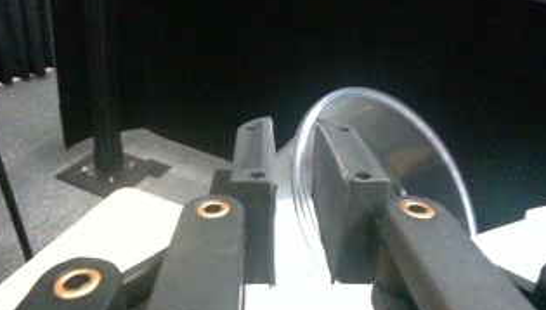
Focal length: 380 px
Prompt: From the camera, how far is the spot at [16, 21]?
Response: ~2.00 meters

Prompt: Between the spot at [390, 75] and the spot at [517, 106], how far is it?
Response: ~0.34 meters

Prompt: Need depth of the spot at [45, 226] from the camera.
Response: ~1.31 meters

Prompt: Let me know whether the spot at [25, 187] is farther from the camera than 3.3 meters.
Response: nope

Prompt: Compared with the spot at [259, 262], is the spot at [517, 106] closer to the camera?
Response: nope

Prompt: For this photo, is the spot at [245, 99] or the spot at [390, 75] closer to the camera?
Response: the spot at [390, 75]

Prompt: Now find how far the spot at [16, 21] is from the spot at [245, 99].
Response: ~1.58 meters

